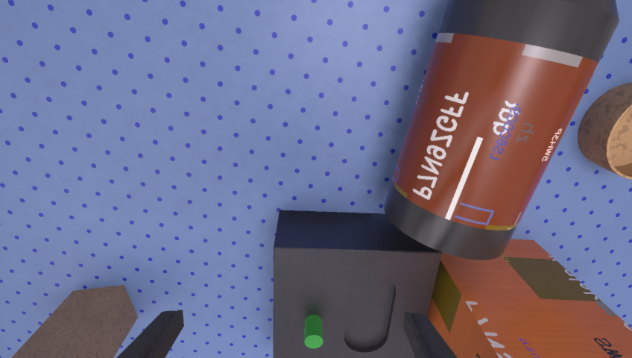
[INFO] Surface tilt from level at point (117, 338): 90 degrees
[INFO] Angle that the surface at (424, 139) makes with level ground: 68 degrees
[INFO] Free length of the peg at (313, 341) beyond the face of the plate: 1.3 cm
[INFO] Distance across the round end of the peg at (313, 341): 0.9 cm
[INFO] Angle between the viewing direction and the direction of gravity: 23 degrees
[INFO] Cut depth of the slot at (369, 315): 0.3 cm
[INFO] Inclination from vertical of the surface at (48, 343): 0 degrees
